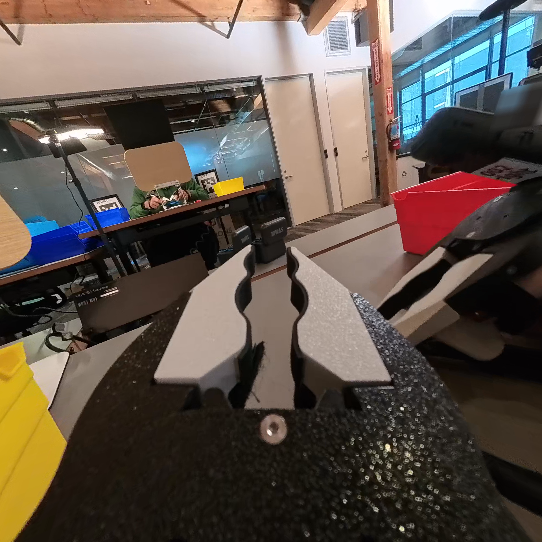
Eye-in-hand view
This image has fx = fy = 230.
In terms of distance to the camera, between the red bin @ column 434, row 214 and the spot at column 12, row 165 the larger belongs to the spot at column 12, row 165.
From the lens, the spot at column 302, row 181 is about 430cm away.
From the lens, the spot at column 96, row 175 is about 305cm away.
The photo places the spot at column 497, row 149 at a depth of 14cm.
